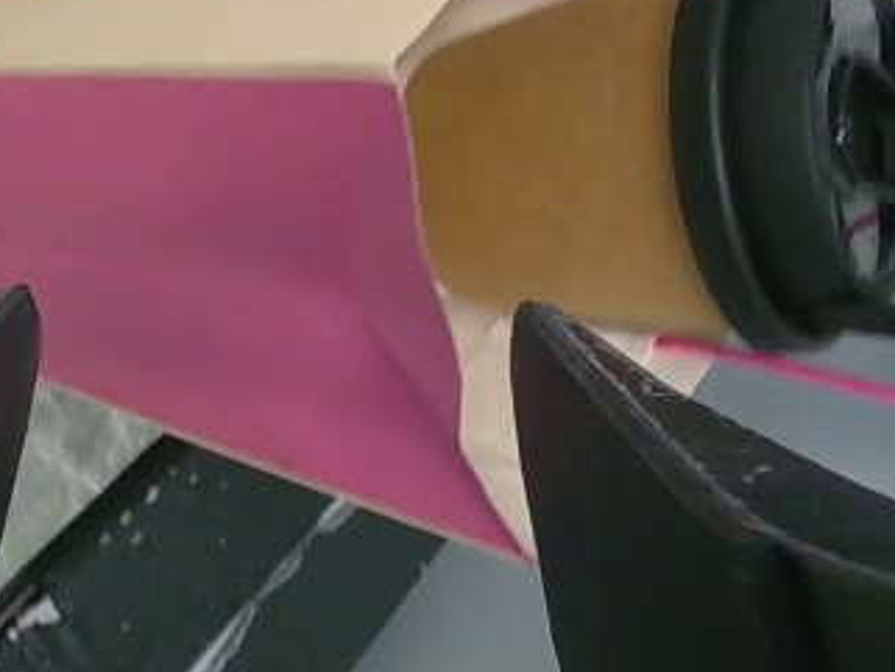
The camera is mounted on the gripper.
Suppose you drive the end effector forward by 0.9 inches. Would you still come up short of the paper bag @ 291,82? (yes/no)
Yes.
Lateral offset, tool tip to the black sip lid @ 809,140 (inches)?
Right: 3.6 inches.
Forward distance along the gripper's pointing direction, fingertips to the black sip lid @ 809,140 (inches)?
Roughly 1.8 inches.
